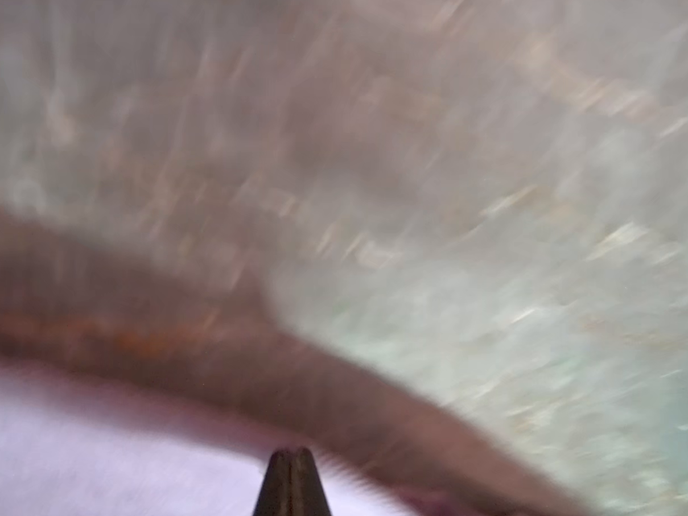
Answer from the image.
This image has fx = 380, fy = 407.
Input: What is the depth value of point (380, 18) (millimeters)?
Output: 105mm
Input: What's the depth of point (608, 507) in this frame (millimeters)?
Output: 186mm
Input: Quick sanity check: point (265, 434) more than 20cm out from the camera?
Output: No
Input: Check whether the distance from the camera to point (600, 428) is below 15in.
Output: Yes
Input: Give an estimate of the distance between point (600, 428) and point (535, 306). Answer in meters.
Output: 0.066m
